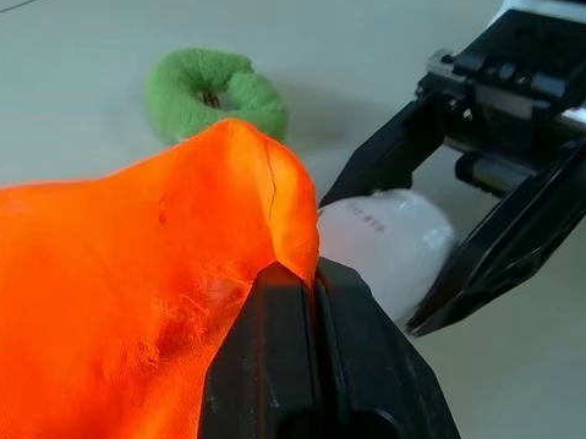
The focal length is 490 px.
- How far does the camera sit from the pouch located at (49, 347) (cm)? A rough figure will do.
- 10cm, roughly.
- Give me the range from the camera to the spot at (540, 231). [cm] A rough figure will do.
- 14cm or so.
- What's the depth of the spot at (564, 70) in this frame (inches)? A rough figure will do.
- It's 6in away.
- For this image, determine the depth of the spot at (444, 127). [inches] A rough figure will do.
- Somewhere near 7in.
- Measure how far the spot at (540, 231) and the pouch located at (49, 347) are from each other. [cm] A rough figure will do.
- My estimate is 13cm.
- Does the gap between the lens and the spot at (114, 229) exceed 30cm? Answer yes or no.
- No.
